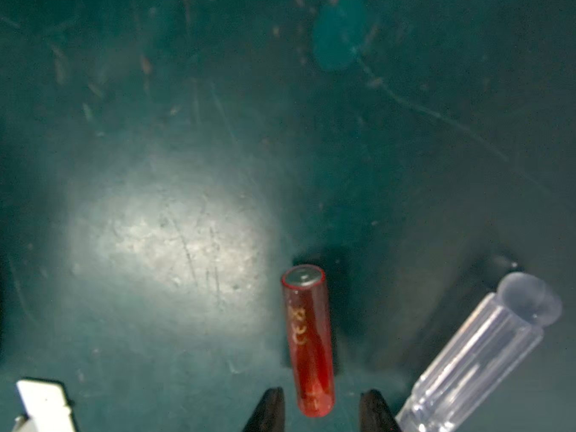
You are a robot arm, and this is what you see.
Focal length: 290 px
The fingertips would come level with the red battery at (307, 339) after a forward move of 0.5 cm.
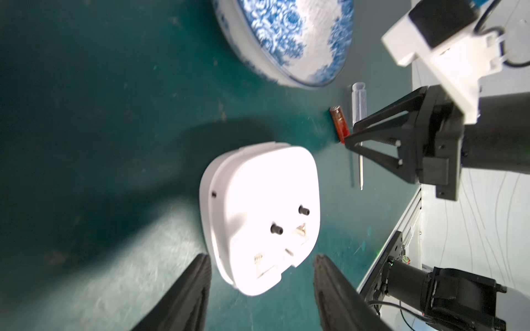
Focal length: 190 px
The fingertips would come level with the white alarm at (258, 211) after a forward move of 3.0 cm.
